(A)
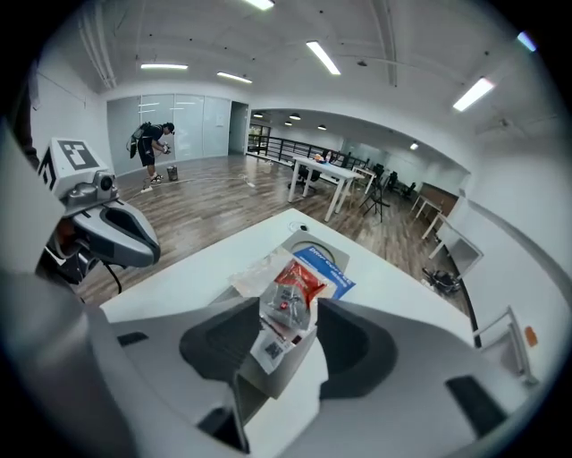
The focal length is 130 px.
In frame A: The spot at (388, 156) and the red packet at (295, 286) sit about 6.52m from each other.
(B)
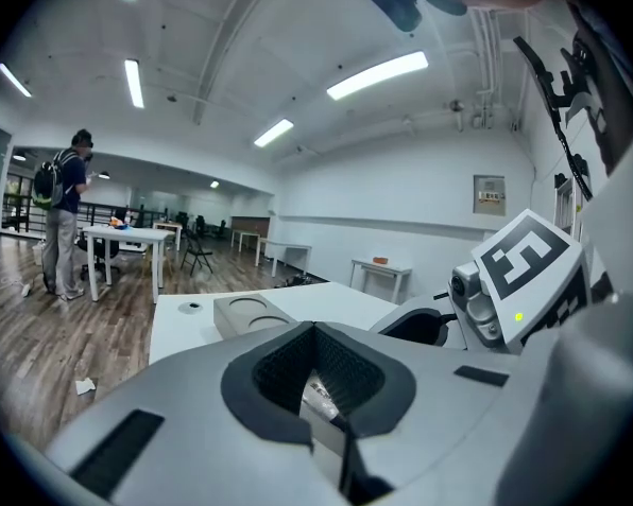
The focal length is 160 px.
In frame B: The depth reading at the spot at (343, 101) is 2.04m.
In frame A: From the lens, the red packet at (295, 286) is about 0.14m away.
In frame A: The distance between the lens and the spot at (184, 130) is 3.20m.
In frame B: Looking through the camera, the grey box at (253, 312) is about 0.30m away.
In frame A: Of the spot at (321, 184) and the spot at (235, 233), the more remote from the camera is the spot at (321, 184).
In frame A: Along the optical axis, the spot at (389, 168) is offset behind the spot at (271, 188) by 1.78m.
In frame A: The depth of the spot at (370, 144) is 4.21m.
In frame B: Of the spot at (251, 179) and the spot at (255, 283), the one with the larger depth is the spot at (251, 179).
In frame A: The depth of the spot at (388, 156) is 4.22m.
